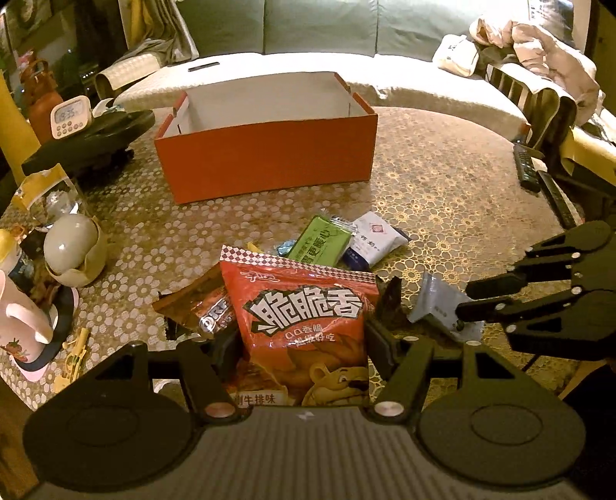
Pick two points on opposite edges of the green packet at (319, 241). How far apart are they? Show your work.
Actual size: about 4.7 cm
Endpoints: (302, 232), (342, 255)
Size in pixels = sqrt((342 - 302)^2 + (255 - 232)^2) = 46 px
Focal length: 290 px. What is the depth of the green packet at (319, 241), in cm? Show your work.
Distance from the camera = focal length * actual size / size in pixels = 290 * 4.7 / 46 = 29.6 cm
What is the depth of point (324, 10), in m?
1.16
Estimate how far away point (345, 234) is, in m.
0.30
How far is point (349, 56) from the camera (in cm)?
125.0
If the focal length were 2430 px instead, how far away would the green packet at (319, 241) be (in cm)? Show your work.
Distance from the camera = focal length * actual size / size in pixels = 2430 * 4.7 / 46 = 248.3 cm
